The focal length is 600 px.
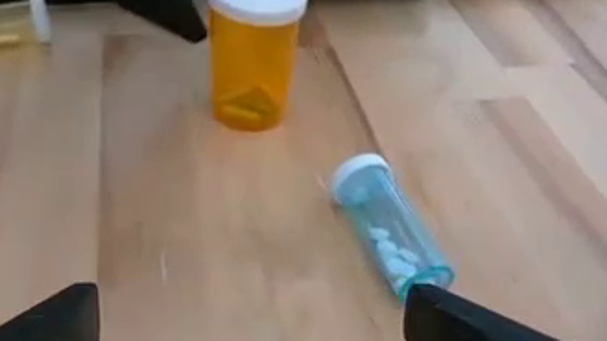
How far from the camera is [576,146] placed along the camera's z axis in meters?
0.327

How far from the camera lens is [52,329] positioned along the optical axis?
0.079 m

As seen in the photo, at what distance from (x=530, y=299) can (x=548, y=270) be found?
0.020m

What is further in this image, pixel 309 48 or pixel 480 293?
pixel 309 48

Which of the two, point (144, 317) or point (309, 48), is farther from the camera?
point (309, 48)

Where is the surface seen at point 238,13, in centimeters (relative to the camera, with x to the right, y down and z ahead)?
(-2.9, -6.8, 26.4)

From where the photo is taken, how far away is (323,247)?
256mm

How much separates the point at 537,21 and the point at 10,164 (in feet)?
1.109

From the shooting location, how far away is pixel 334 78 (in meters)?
0.350

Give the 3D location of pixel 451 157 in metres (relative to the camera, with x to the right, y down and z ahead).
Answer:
(0.070, -0.006, 0.309)

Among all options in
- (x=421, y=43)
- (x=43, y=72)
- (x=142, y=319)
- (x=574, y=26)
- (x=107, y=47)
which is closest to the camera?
(x=142, y=319)

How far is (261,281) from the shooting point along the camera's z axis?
0.784 feet

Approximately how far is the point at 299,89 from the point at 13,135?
15.5cm

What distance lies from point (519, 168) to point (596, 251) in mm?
53

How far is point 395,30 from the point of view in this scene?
1.294 feet

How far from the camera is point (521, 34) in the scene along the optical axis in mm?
406

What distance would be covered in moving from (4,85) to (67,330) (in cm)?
27.6

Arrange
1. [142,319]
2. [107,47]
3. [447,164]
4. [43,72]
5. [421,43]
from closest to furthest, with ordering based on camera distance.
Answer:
1. [142,319]
2. [447,164]
3. [43,72]
4. [107,47]
5. [421,43]

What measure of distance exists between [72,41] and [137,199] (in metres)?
0.144

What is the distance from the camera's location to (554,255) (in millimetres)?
269

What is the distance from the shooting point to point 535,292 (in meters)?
0.253

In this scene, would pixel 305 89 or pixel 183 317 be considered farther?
pixel 305 89

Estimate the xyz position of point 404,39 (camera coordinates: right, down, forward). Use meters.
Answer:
(0.060, -0.080, 0.388)
